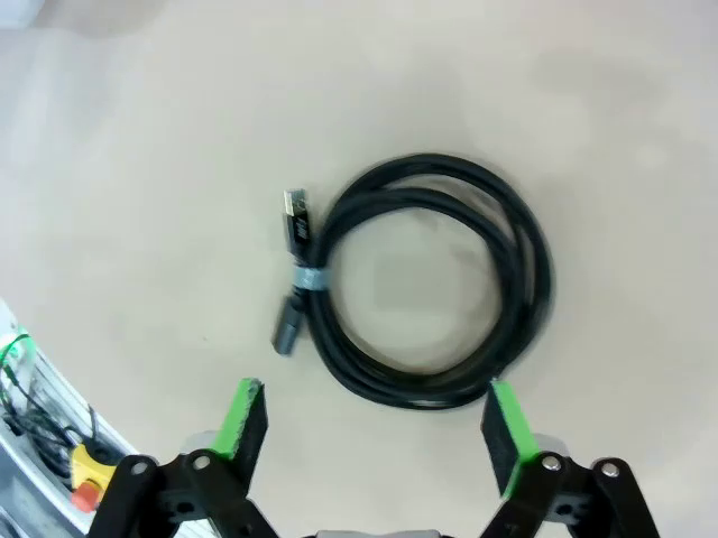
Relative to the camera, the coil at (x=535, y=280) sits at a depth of 200 mm.
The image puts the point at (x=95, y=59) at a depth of 218 mm.
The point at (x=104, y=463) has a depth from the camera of 446 mm.
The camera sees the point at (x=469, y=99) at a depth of 191 mm.
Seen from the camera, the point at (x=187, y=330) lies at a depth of 251 mm.
